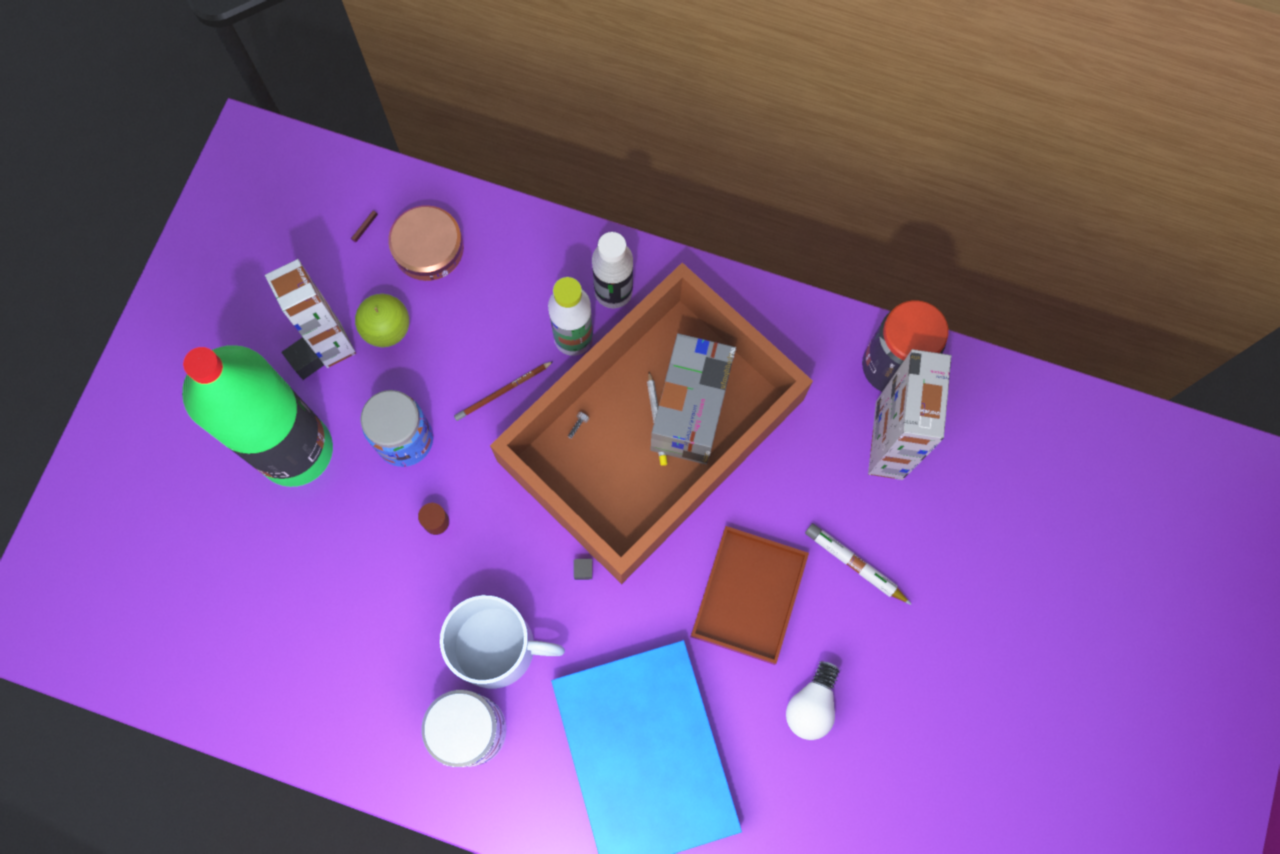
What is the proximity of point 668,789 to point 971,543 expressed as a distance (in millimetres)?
435

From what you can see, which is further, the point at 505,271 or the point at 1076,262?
the point at 1076,262

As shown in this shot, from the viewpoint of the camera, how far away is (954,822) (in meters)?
1.26

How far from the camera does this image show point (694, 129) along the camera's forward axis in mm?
1738

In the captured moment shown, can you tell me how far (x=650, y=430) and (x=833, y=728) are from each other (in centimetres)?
38.6

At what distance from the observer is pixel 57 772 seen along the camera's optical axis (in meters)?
1.98

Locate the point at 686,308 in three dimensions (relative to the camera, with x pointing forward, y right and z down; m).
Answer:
(1.411, 0.055, -0.140)

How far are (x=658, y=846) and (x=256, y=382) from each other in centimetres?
61.0

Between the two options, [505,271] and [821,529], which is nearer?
[821,529]

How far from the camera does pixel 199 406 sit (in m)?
1.11

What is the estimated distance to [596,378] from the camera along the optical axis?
137.8cm

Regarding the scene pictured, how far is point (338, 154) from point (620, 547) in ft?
1.96

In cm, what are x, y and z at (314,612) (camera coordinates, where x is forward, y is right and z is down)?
(131.6, -35.9, 20.4)

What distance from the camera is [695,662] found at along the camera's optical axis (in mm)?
1305

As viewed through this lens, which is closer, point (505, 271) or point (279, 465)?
point (279, 465)

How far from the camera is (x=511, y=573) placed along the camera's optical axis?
1329 mm

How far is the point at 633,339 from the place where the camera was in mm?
1378
